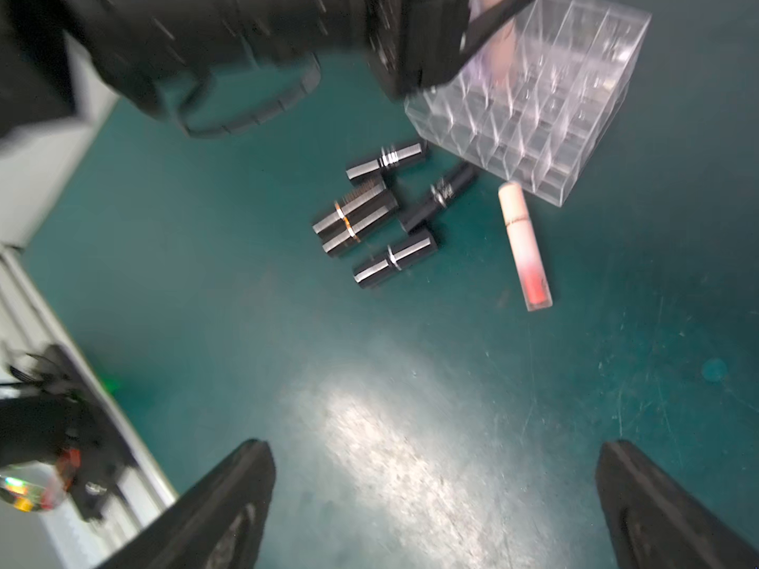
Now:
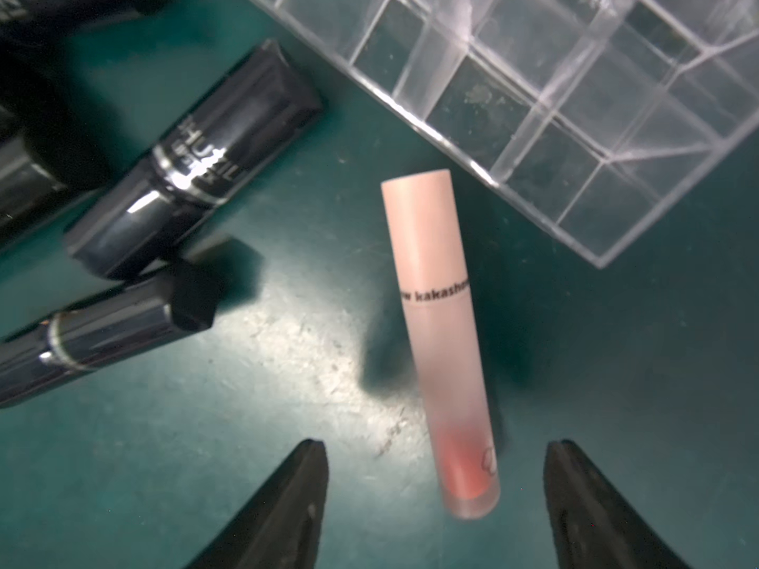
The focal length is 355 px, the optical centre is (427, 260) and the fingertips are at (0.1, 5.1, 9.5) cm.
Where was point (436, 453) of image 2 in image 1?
[521, 273]
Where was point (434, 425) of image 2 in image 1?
[521, 267]
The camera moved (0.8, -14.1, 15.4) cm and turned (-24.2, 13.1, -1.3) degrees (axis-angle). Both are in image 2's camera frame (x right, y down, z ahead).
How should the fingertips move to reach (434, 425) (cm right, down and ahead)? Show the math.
Same point in image 1: (521, 267)
Lens distortion: small
Corrected for the turn = (521, 267) rotated by (24.2, -13.1, 1.3) degrees = (442, 112)
Shift in y = 112 - 425 = -313 px
Pixels from centre = 112 - 260 = -148 px
Depth = (focal length × move down - pixels from centre × move ahead) / shift = (355 × (-14.1) - (-148) × 15.4) / (-313) = (-5005.5 - (-2279.2)) / (-313) = -2726.3 / (-313) = 8.7 cm
Right of the camera ≈ 0.2 cm
Down from the camera ≈ 3.8 cm
From the fingertips = (right, down, depth) - fingertips = (0.2, 3.8, 8.7) - (0.1, 5.1, 9.5) = (0.1, -1.3, -0.8) cm
Between the fingers? maybe
